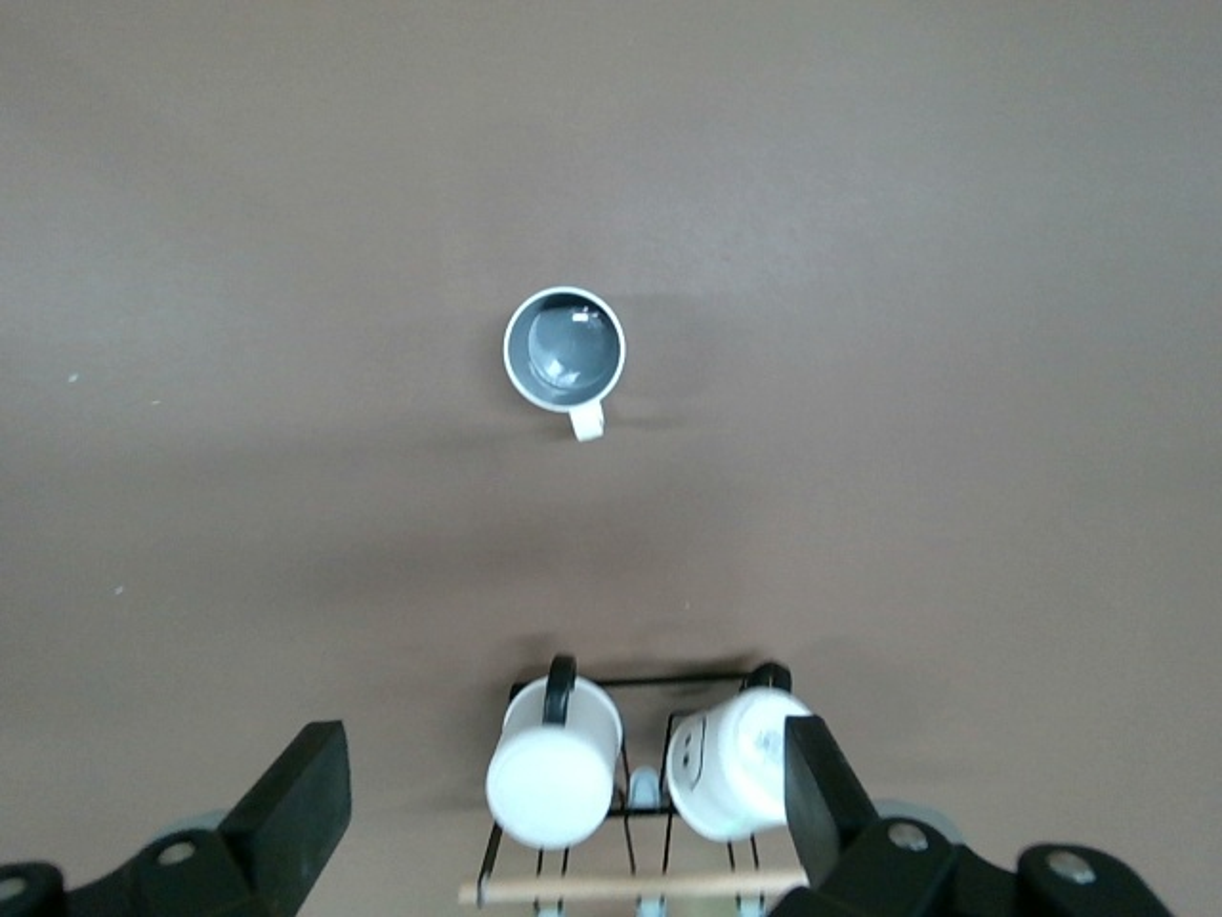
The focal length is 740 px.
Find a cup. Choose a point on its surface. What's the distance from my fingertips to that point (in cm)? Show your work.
Where the fingertips would meet: at (567, 730), depth ≈ 16.4 cm
Cup: at (548, 788), depth ≈ 49.8 cm
Ahead = object depth - fingertip depth = 49.8 - 16.4 = 33.4 cm
Right of the fingertips ≈ -3.5 cm
Down from the fingertips ≈ 16.1 cm
Distance = √(ahead² + right² + down²) = √(33.4² + (-3.5)² + 16.1²) = 37.2 cm
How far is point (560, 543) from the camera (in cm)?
62.9
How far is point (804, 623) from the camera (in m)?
0.64
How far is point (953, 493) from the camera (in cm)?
61.0
